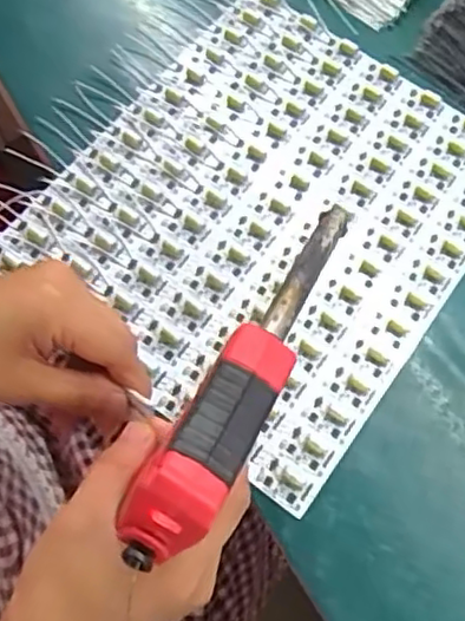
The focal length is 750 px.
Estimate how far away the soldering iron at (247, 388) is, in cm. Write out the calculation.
Edge pixels: (348, 221), (123, 560)
Real span parallel to the image plane ≈ 16.9 cm
Apparent span = sqrt((348 - 123)^2 + (560 - 221)^2) = 407 px
Depth = focal length * real span / apparent span = 750 * 16.9 / 407 = 31.1 cm
